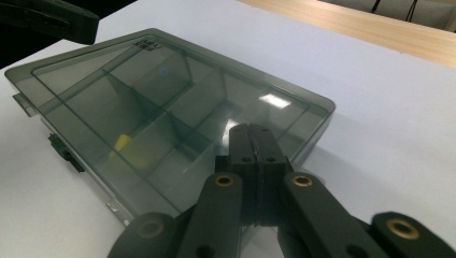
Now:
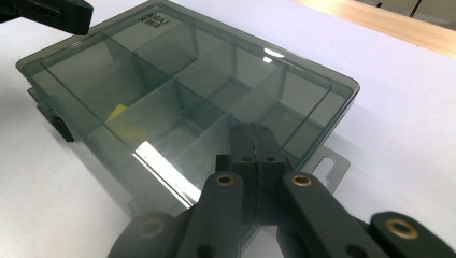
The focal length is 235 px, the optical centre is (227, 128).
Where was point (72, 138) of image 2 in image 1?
[82, 167]
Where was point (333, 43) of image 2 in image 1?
[320, 56]
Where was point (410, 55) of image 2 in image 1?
[393, 62]
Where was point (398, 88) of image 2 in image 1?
[381, 98]
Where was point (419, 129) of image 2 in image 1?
[401, 138]
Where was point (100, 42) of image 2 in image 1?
[102, 77]
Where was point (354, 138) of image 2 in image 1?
[338, 151]
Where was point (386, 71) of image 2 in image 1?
[370, 81]
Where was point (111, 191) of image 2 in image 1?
[119, 216]
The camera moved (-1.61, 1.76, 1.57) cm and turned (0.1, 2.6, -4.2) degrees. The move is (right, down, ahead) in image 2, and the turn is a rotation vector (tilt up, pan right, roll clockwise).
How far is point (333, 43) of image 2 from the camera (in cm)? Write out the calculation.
Match in image 1: (320, 56)
Lens distortion: small
Corrected for the turn = (320, 56) rotated by (-0.1, -2.6, 4.2) degrees = (313, 64)
Shift in y = 64 − 43 = 21 px
Pixels from centre = 64 − 128 = -64 px
Depth = (focal length × move down − pixels from centre × move ahead) / shift = (235 × 1.76 − (-64) × 1.57) / 21 = (413.6 − (-100.48)) / 21 = 514.08 / 21 = 24.5 cm
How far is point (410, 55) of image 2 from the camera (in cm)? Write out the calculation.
Match in image 1: (393, 62)
Lens distortion: small
Corrected for the turn = (393, 62) rotated by (-0.1, -2.6, 4.2) degrees = (382, 76)
Shift in x = 382 − 410 = -28 px
Pixels from centre = 382 − 227 = 155 px
Depth = (focal length × move right − pixels from centre × move ahead) / shift = (235 × (-1.61) − 155 × 1.57) / (-28) = (-378.35 − 243.35) / (-28) = -621.7 / (-28) = 22.2 cm
